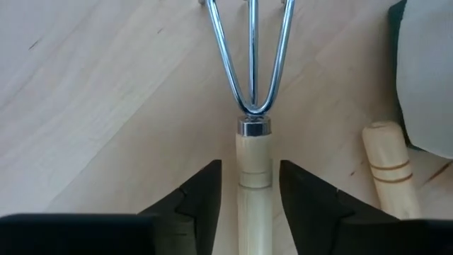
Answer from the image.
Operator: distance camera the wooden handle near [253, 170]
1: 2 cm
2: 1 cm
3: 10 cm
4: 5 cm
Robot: 3
